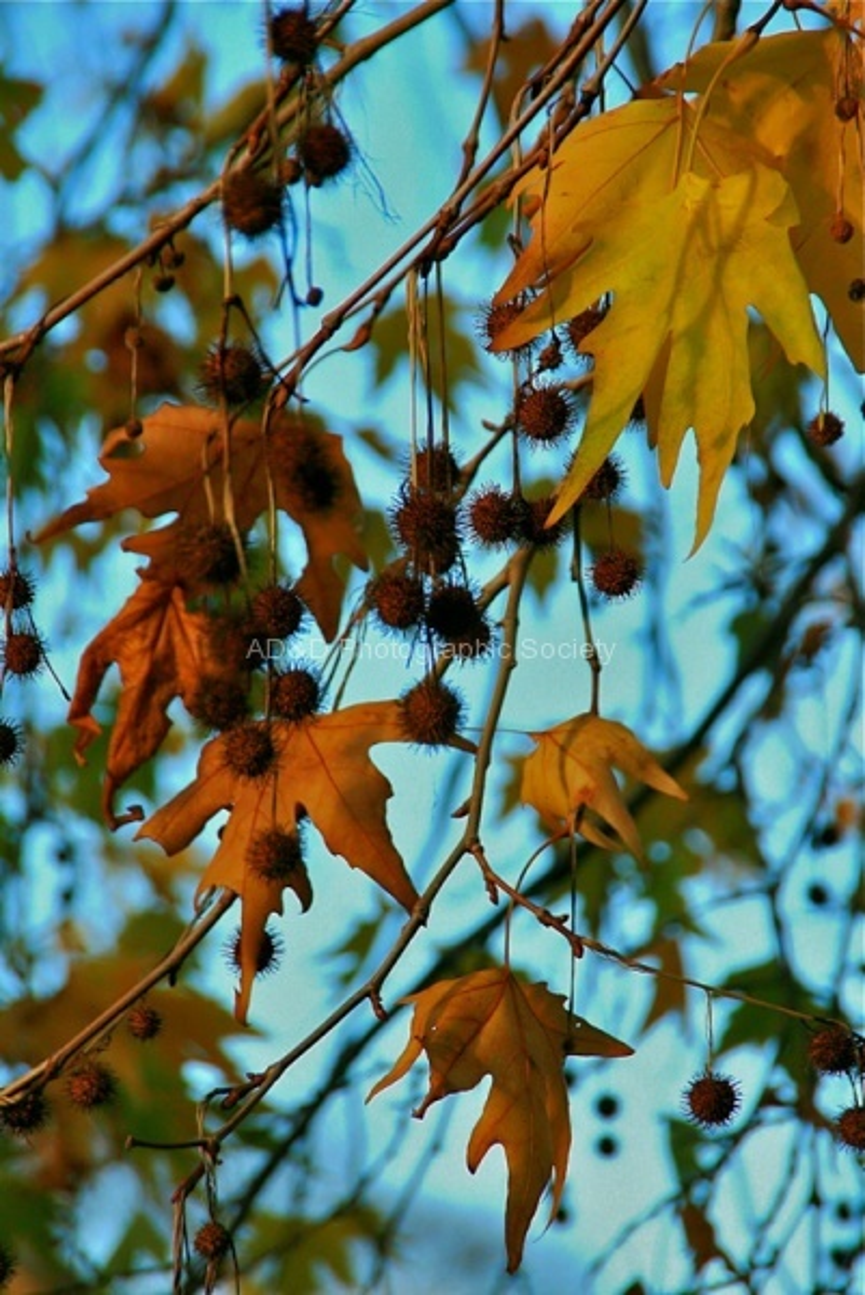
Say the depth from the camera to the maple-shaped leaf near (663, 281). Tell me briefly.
I'd estimate 100.5 centimeters.

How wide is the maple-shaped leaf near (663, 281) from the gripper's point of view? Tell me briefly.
About 10.4 centimeters.

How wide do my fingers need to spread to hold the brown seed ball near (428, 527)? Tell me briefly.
It measures about 3.0 centimeters.

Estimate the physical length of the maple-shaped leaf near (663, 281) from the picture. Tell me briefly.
It's 15.0 centimeters long.

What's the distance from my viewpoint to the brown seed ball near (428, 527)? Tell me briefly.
Somewhere near 100.3 centimeters.

